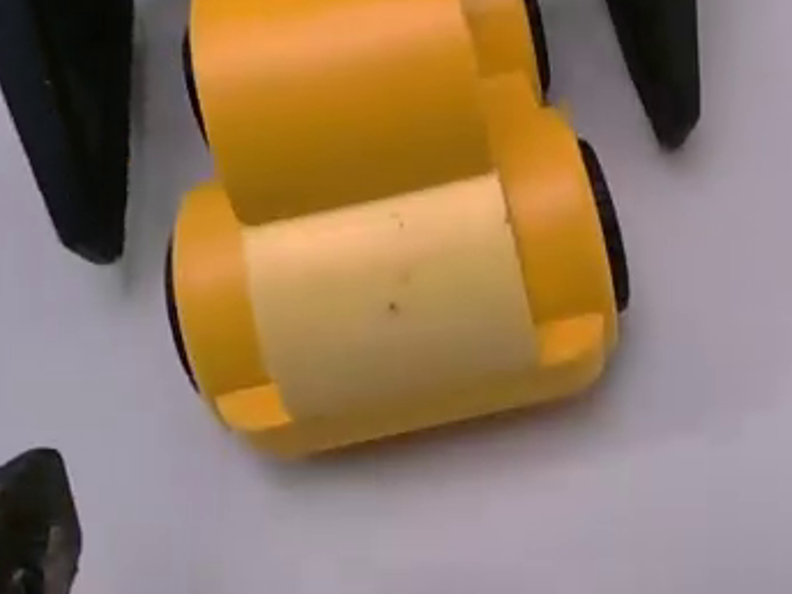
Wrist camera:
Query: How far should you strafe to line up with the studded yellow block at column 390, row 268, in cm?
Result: left: 1.3 centimeters
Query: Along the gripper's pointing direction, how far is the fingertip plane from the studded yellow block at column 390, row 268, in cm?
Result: 2.1 centimeters
